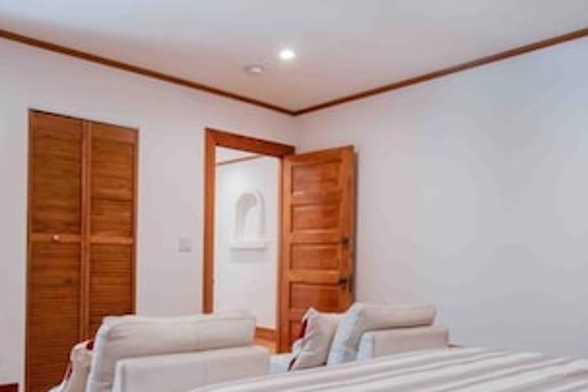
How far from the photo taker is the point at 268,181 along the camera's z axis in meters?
6.97

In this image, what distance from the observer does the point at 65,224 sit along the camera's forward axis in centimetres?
390

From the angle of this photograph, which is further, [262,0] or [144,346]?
[262,0]

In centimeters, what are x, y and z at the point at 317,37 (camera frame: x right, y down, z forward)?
(15, -103, 375)

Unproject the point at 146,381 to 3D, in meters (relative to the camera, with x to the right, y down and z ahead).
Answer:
(-0.46, 0.58, 1.67)

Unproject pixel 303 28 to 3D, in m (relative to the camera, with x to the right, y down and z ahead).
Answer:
(0.06, -1.05, 3.60)

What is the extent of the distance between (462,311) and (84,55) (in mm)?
3315

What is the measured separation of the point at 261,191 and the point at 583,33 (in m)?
4.23

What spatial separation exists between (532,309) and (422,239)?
100 centimetres

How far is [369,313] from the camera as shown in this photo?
8.49ft

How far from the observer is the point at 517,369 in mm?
1981

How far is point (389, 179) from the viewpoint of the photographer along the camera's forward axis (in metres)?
4.66

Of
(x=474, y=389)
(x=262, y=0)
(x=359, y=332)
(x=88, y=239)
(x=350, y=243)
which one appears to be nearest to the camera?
(x=474, y=389)

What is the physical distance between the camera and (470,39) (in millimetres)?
3762

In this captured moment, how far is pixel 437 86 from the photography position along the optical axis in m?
4.39

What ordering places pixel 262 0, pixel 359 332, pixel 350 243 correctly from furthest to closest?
pixel 350 243 > pixel 262 0 > pixel 359 332

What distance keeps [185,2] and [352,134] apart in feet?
7.04

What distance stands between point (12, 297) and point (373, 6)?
2.92 metres

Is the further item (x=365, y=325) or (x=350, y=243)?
(x=350, y=243)

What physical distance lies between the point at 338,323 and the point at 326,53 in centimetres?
213

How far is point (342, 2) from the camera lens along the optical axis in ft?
10.7

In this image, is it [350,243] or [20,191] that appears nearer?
[20,191]

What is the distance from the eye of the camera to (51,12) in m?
3.41
